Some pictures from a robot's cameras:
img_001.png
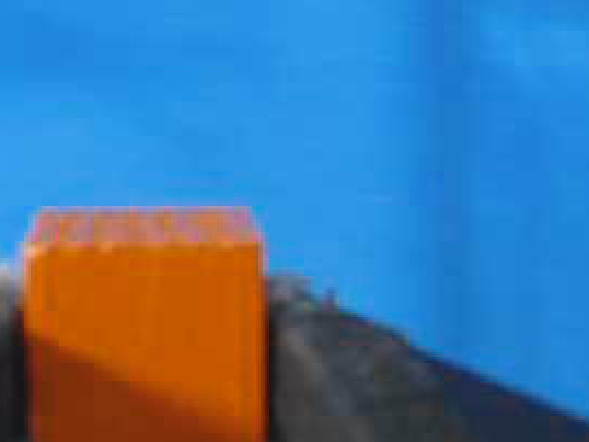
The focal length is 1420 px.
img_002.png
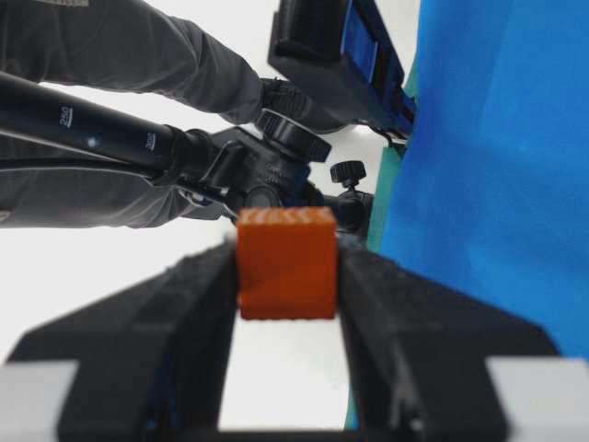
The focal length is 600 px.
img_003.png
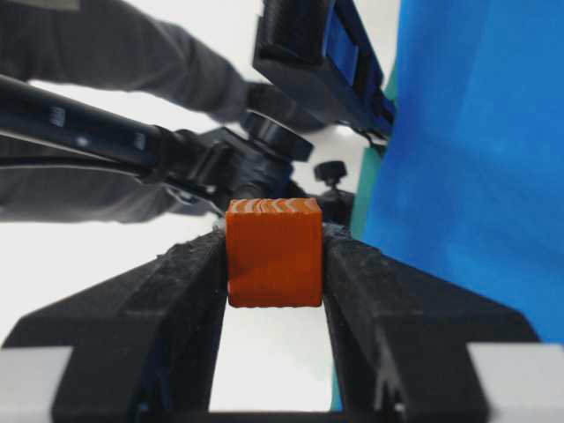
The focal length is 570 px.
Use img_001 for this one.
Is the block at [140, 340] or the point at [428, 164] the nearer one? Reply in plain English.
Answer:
The block at [140, 340] is closer to the camera.
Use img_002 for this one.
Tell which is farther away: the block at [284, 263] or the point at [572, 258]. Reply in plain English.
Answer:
the point at [572, 258]
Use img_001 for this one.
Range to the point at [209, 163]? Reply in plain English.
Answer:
The depth is 37 cm.
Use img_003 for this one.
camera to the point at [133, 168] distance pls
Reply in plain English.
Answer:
The depth is 30 cm.
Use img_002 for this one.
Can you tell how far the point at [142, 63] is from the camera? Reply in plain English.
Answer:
Depth: 89 cm.
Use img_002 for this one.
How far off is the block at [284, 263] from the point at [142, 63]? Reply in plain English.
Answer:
I'd say 81 cm.
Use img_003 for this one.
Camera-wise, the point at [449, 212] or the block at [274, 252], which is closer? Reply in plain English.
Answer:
The block at [274, 252] is closer to the camera.
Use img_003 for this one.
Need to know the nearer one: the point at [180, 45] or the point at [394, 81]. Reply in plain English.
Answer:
The point at [394, 81] is closer to the camera.
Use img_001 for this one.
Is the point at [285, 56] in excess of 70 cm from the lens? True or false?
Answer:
false
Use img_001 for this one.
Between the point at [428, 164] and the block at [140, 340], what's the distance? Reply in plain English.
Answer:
23 cm or so.
